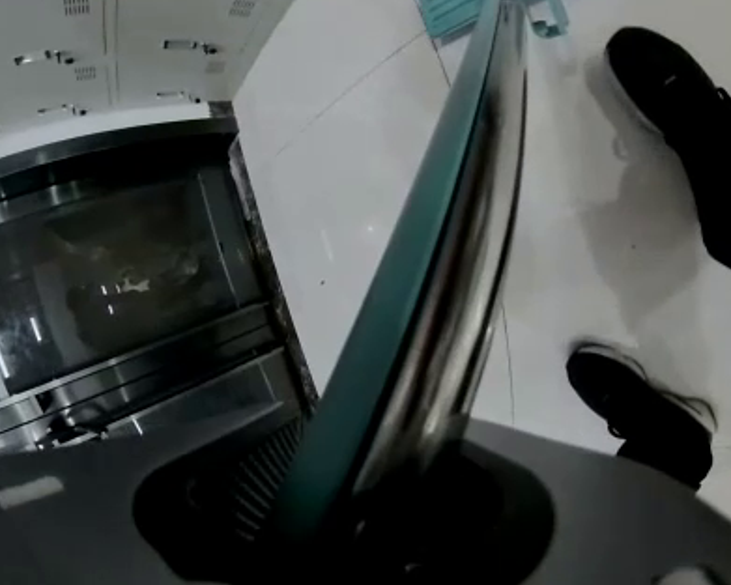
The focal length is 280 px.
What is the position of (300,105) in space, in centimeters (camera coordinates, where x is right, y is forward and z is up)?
(-17.4, 66.7, 51.5)

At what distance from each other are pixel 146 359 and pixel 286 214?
2.704 feet

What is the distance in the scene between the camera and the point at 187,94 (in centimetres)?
78.2

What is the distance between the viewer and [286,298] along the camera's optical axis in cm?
114.3

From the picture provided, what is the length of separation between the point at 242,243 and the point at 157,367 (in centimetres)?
66.0

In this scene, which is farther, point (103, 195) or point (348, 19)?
point (103, 195)

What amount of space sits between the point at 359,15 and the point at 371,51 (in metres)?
0.095

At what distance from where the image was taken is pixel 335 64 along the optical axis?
52.9cm

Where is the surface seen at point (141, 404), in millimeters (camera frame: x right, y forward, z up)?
(-900, 917, -479)

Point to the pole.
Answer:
[458,228]

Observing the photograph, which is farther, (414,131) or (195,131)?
(195,131)

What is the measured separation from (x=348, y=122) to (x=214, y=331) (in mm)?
1009

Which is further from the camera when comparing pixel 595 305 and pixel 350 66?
pixel 350 66

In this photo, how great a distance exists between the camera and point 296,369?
1.344 m

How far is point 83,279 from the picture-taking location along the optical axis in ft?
2.638

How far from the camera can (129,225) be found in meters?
0.909

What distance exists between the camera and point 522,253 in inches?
16.46

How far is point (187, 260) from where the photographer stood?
107.4cm
